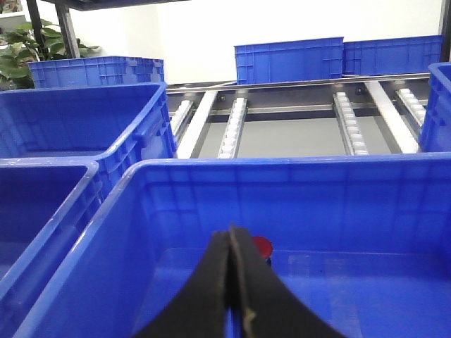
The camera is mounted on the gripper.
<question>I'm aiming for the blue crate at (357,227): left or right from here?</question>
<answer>Right.</answer>
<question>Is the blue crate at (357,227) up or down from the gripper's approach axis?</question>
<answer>Down.</answer>
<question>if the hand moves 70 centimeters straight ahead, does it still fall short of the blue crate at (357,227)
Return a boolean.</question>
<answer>False</answer>
